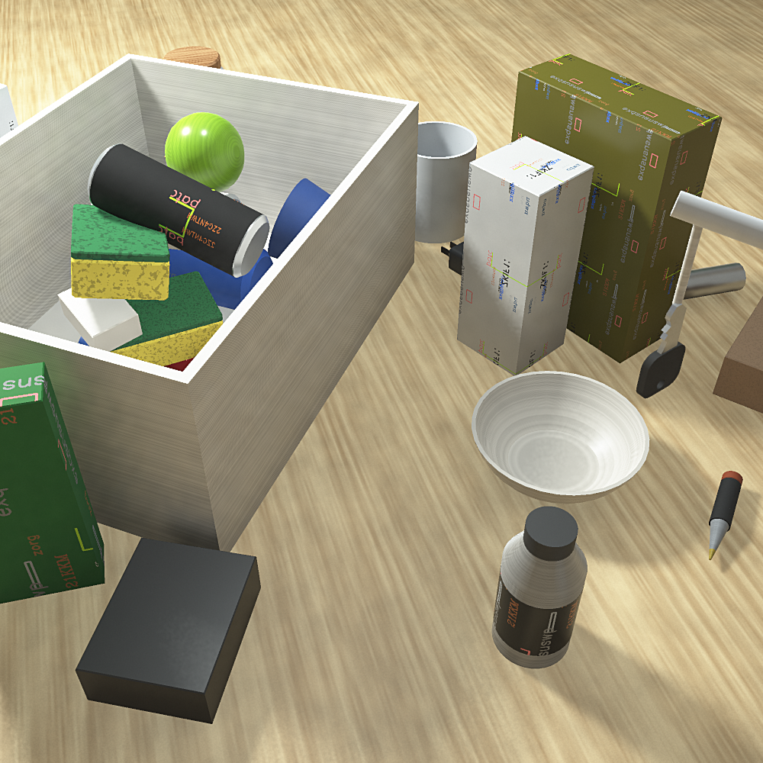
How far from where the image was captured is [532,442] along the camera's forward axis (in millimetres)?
715

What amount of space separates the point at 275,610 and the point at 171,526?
94 mm

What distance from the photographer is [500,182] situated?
2.246 feet

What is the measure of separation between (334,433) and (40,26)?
39.79 inches

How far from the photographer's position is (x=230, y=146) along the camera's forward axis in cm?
77.9

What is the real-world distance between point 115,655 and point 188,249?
303 millimetres

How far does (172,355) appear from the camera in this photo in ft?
2.344

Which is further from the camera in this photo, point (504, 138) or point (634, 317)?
point (504, 138)

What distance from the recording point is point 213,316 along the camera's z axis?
0.709 m

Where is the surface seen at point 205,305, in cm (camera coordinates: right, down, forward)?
(-14.0, -6.0, 71.7)

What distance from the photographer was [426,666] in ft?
1.878

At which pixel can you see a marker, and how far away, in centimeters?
[723,509], 65.0 centimeters

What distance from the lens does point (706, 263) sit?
0.909 metres

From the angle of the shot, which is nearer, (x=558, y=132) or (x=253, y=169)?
(x=558, y=132)

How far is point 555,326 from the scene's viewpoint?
78.4cm

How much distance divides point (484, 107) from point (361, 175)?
0.533 meters

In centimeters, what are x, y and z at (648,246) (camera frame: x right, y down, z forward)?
(21.1, -10.6, 71.2)
